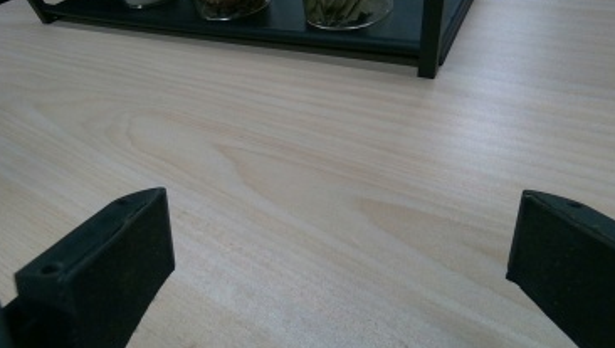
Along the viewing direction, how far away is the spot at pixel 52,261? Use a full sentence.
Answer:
The spot at pixel 52,261 sits 2.1 inches from the camera.
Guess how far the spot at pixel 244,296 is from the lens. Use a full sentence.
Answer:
The spot at pixel 244,296 lies at roughly 5.3 inches from the camera.
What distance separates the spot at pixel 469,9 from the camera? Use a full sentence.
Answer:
In camera coordinates, the spot at pixel 469,9 has a depth of 10.9 inches.
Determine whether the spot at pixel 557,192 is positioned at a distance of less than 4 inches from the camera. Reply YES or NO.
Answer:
NO
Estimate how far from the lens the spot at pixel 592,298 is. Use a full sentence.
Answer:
The z-distance from the camera to the spot at pixel 592,298 is 2.8 inches.
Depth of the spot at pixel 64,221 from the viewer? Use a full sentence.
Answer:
Measured from the camera, the spot at pixel 64,221 is 6.8 inches away.
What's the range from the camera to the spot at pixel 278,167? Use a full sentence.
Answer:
Seen from the camera, the spot at pixel 278,167 lies at a depth of 7.1 inches.
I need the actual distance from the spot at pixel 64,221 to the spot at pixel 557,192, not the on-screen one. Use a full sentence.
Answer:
A string stretched from the spot at pixel 64,221 to the spot at pixel 557,192 would measure 8.7 inches.
